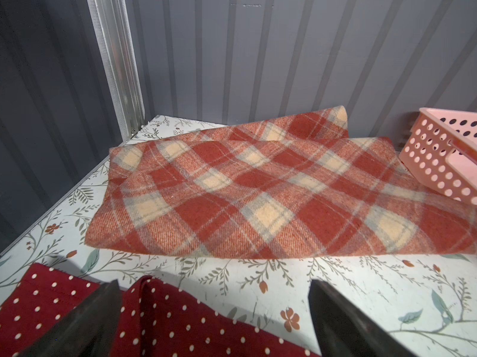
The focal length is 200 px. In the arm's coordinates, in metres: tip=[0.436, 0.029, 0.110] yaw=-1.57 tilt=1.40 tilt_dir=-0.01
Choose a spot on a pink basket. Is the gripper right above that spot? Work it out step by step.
Pink basket: at (449, 154)
Where the gripper would land: (207, 349)
Offset right in the image ≈ 0.319 m
Offset up in the image ≈ 0.185 m
Image right, in the arm's axes = (cos(yaw), sin(yaw)) = (cos(-1.57), sin(-1.57)) = (0.001, -1.000)
Image up, in the arm's axes = (-sin(yaw), cos(yaw)) = (1.000, 0.001)
Move = offset right × image right + offset up × image up = 0.319 × (0.001, -1.000) + 0.185 × (1.000, 0.001) = (0.185, -0.319) m
Goal = tip + move = (0.436, 0.029) + (0.185, -0.319) = (0.621, -0.290) m
Distance to move = √(0.185² + (-0.319)²) = 0.369 m
Lined up (within 0.02 m)? 0.369 ≥ 0.02, so no
